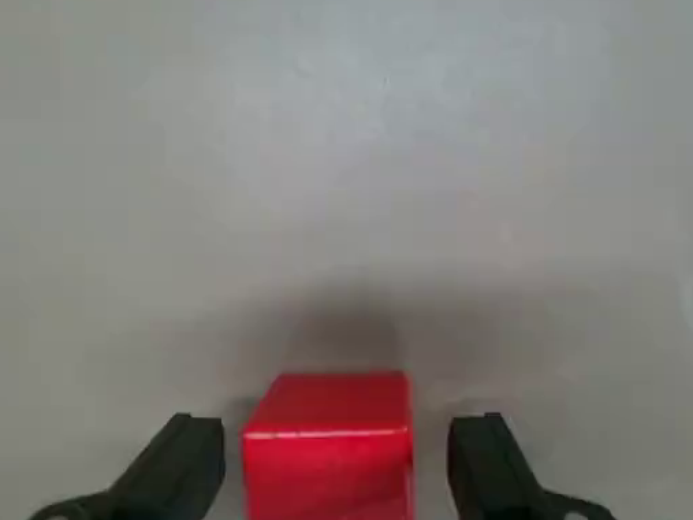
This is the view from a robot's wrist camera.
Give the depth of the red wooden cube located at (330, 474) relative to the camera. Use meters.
0.148 m

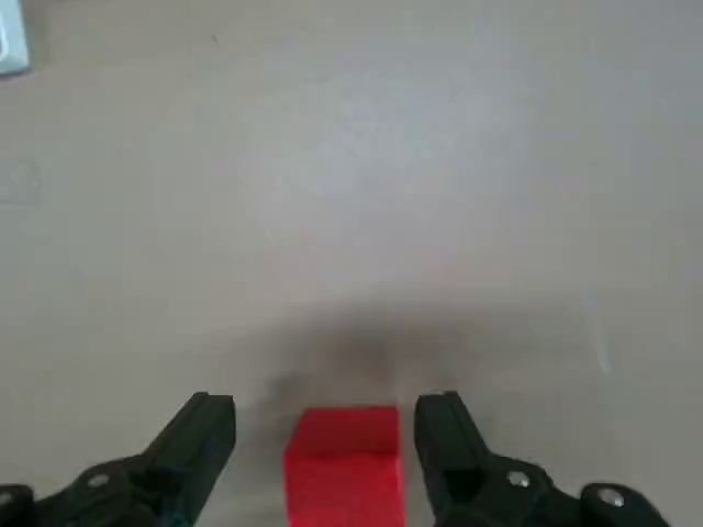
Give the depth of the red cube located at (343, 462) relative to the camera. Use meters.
0.172 m

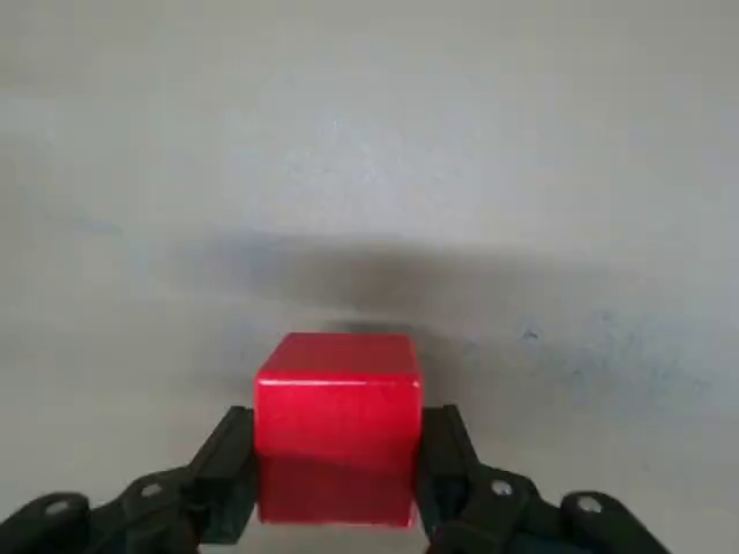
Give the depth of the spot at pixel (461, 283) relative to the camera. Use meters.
0.226 m

